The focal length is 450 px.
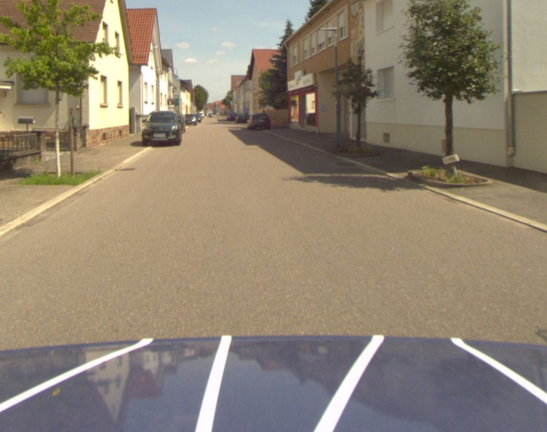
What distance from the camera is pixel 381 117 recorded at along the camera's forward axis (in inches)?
726

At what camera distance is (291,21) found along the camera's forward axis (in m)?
42.0

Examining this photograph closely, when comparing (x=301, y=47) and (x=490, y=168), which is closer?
(x=490, y=168)

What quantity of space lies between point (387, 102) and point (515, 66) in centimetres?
701

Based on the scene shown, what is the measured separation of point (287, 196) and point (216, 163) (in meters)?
6.00

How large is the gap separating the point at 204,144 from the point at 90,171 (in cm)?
1006

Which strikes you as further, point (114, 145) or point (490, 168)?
point (114, 145)

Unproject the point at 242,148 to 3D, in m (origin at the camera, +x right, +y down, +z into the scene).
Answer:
(-1.49, -3.01, 19.77)

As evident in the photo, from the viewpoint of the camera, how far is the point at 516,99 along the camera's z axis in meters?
10.9

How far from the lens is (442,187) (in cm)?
978

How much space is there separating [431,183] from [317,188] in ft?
7.96

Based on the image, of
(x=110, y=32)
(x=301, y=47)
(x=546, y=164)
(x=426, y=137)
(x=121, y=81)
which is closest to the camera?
(x=546, y=164)

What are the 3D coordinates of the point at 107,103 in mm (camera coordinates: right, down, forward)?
(-8306, -5451, 20879)

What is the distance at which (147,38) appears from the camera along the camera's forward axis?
3019 centimetres

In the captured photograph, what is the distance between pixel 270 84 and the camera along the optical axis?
4952 centimetres

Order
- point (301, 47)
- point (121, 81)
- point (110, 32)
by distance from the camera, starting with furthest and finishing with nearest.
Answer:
point (301, 47)
point (121, 81)
point (110, 32)

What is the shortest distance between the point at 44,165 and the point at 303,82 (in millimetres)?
22126

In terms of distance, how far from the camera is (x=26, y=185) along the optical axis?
1003 cm

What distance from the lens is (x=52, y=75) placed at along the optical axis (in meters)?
9.49

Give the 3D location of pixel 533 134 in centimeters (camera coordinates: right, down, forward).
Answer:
(568, -187, 1046)

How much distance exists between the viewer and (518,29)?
10643 millimetres

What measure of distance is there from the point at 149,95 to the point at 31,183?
25.3 meters

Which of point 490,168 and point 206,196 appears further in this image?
point 490,168
